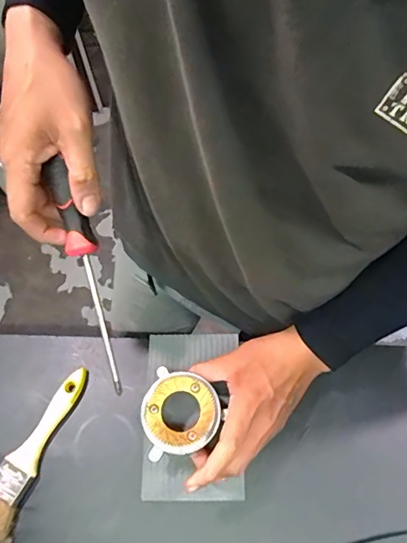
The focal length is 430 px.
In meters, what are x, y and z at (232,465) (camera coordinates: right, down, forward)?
(0.024, 0.164, 0.367)

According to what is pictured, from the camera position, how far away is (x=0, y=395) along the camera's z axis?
1.545 feet

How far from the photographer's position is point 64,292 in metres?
1.530

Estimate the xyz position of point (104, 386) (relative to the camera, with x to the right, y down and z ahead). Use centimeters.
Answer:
(-10.6, 12.4, 46.5)

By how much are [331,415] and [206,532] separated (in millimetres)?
167

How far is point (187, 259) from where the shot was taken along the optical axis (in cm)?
41.7

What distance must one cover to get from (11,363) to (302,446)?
0.326 metres

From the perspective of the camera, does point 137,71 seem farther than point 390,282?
No

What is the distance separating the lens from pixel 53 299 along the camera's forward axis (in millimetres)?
1526

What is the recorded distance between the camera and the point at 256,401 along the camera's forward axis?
0.383 meters

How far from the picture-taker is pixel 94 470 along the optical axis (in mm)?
433

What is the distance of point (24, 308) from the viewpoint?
151.7 cm

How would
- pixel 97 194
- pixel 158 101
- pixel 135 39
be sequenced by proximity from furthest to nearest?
pixel 97 194, pixel 158 101, pixel 135 39

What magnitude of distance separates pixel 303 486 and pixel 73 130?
380 mm

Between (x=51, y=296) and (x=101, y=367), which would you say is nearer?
(x=101, y=367)

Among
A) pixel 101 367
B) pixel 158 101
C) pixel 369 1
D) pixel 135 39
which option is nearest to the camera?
pixel 369 1

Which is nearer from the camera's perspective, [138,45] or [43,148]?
[138,45]

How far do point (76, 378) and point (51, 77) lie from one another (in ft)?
0.973

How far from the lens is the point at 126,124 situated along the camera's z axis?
304mm

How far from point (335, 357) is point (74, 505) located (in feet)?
0.950

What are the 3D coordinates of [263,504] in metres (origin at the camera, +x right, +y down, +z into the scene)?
(0.057, 0.221, 0.411)

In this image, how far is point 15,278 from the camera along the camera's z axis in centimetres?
158.2

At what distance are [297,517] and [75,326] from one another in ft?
3.871
